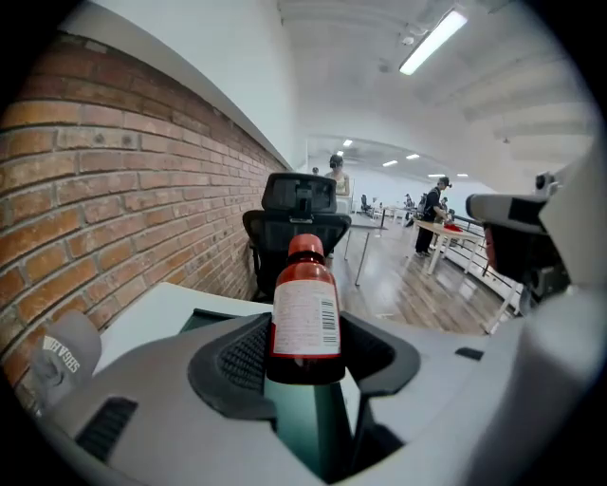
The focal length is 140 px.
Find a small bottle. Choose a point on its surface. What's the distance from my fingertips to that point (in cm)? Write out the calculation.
Where the fingertips would meet: pixel (312, 310), depth: about 11.0 cm
Small bottle: pixel (304, 338), depth: about 8.4 cm
Ahead = object depth - fingertip depth = 8.4 - 11.0 = -2.6 cm
Right of the fingertips: about -0.6 cm
Down from the fingertips: about 0.8 cm
Total distance = sqrt(ahead^2 + right^2 + down^2) = sqrt((-2.6)^2 + (-0.6)^2 + 0.8^2) = 2.8 cm
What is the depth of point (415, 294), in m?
1.591
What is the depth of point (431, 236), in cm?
258.5
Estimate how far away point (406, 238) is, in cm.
389.1
